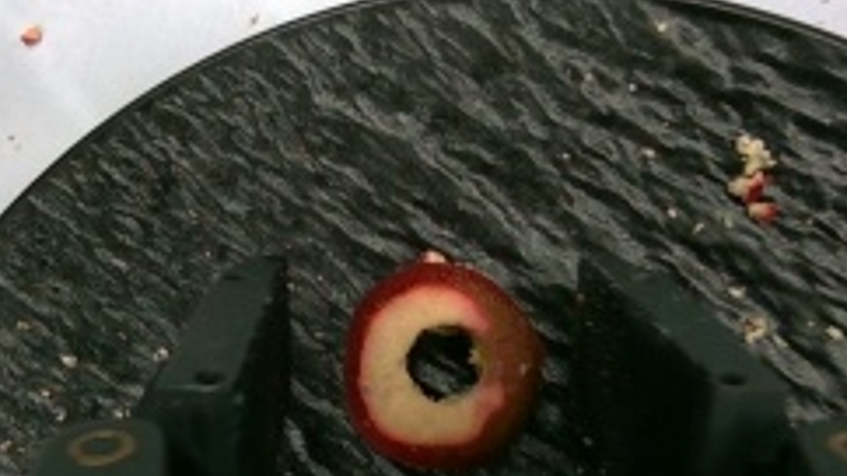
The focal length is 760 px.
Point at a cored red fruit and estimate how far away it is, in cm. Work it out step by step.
Pixel: (446, 432)
Endpoints: (444, 264), (444, 467)
Size in the image = 467 − 264 = 203 px
Real size ≈ 2.8 cm
Depth = focal length × real size ÷ size in the image = 760 × 2.8 ÷ 203 = 10.5 cm
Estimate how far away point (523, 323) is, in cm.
10.5
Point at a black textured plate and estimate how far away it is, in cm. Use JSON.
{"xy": [498, 124], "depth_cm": 11.9}
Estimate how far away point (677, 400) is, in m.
0.07
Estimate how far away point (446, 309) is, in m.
0.10
